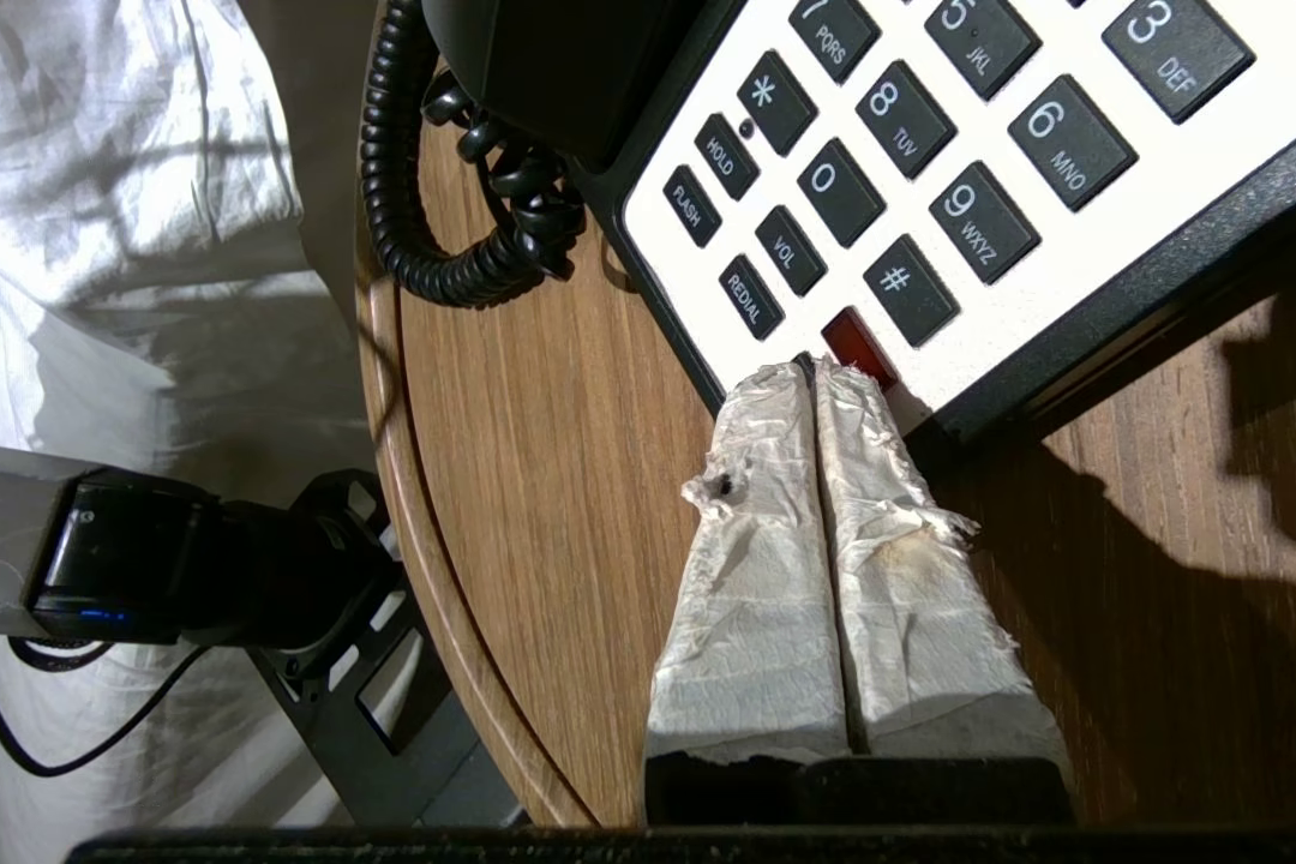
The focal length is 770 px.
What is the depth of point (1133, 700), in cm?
14.4
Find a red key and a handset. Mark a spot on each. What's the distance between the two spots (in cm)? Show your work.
Red key: at (858, 343), depth ≈ 12.9 cm
Handset: at (546, 49), depth ≈ 13.7 cm
Gap across the image ≈ 7.7 cm
Depth gap = 13.7 - 12.9 = 0.8 cm
Total distance = sqrt(gap across the image^2 + depth gap^2) = sqrt(7.7^2 + 0.8^2) = 7.7 cm
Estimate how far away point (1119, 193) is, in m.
0.099
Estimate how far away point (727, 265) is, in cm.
14.5
